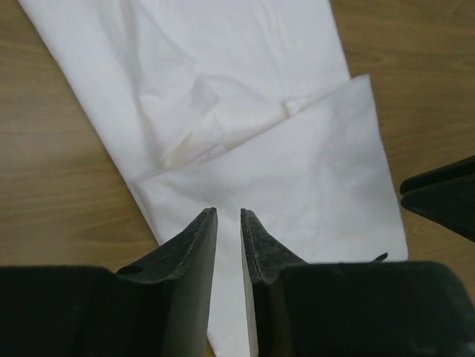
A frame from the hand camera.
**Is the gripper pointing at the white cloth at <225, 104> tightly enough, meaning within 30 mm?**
yes

